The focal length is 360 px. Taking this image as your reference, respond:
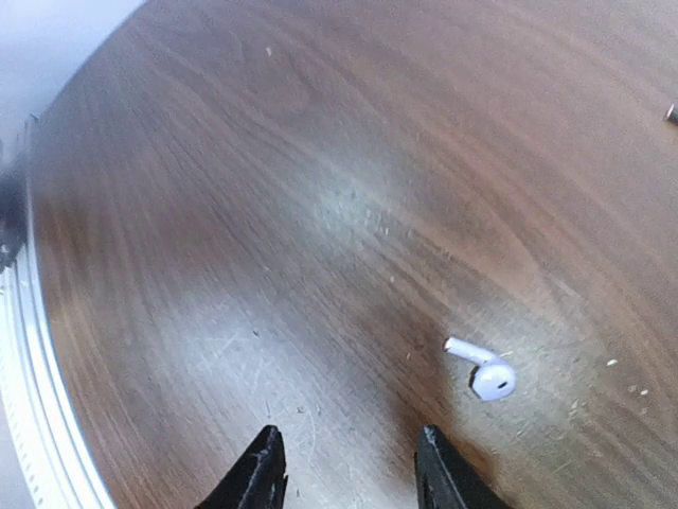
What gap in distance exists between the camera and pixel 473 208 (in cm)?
15.4

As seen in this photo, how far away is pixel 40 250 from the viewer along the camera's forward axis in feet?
0.867

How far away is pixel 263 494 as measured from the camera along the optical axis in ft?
0.238

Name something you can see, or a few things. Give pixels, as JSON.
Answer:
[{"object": "metal rail", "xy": [21, 350]}]

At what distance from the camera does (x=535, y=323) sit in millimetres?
131

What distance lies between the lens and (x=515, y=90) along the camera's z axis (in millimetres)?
165

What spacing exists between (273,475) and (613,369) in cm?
13.5

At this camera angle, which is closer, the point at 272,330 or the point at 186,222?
the point at 272,330

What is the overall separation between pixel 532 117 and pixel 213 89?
0.711ft

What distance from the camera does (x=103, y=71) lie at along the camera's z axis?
0.339 meters

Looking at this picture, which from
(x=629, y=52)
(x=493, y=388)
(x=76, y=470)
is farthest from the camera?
(x=76, y=470)

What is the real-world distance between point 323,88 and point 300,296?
126 millimetres

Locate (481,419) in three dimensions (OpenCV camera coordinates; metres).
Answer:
(0.055, 0.067, 0.127)

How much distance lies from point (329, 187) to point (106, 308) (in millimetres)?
173

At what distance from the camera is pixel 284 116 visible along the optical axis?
0.675 ft

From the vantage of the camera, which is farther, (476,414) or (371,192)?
(371,192)

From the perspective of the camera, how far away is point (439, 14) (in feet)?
0.648

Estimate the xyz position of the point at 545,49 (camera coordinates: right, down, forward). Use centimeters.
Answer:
(11.9, -12.0, 16.7)
